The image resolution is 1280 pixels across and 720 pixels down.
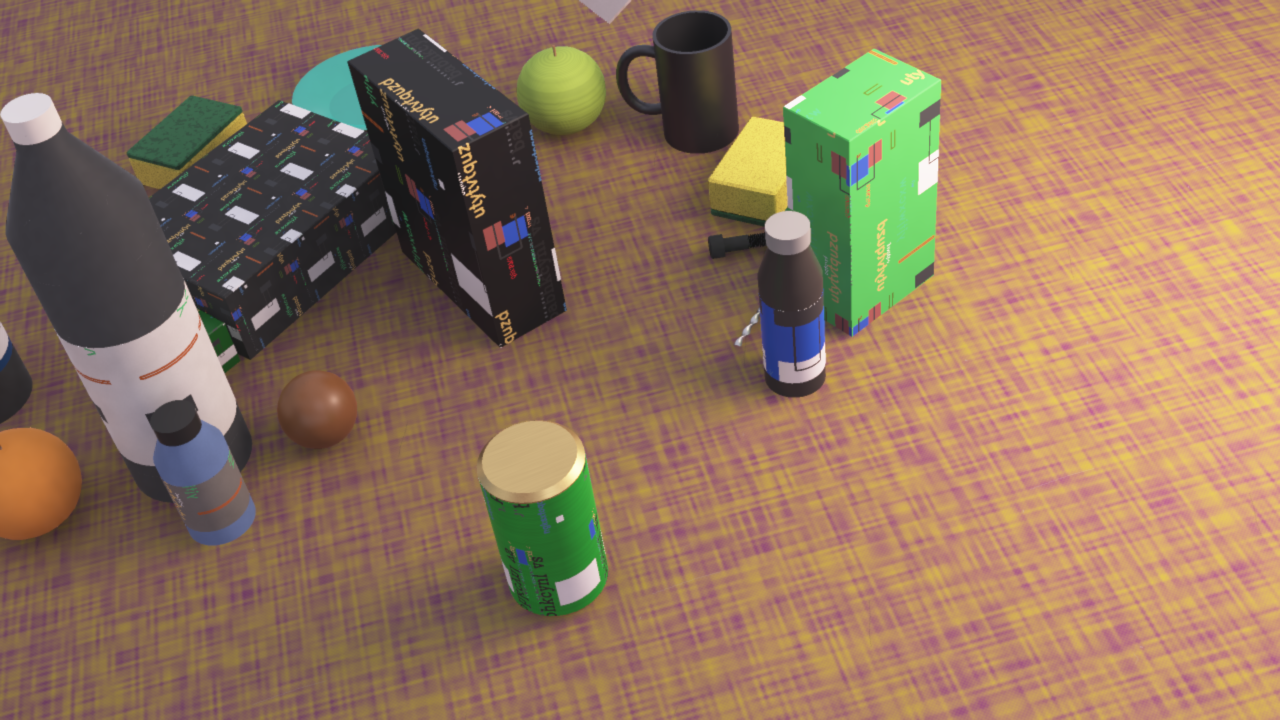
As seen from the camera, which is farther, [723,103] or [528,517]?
[723,103]

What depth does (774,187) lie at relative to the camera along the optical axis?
3.899 ft

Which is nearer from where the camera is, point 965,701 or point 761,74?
point 965,701

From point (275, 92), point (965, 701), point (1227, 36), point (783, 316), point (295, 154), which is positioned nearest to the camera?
point (965, 701)

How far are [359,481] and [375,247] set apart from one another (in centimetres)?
25.7

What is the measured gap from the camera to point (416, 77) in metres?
1.08

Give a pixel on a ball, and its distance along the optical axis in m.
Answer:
(317, 409), 1.051 m

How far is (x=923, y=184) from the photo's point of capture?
1.07 m

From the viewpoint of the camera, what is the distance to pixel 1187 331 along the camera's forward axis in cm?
107.9

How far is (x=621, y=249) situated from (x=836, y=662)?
430 mm

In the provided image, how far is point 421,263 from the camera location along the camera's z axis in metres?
1.21

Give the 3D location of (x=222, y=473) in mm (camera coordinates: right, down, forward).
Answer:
(-280, 76, 1001)

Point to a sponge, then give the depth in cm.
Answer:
(751, 175), 120.3 cm

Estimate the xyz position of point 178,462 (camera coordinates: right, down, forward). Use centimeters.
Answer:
(-30.4, 6.7, 98.1)

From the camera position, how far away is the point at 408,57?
1.10m

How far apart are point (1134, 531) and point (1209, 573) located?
0.05 meters

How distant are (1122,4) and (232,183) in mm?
821

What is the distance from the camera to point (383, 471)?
106.7 centimetres

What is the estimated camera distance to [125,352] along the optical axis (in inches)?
37.97
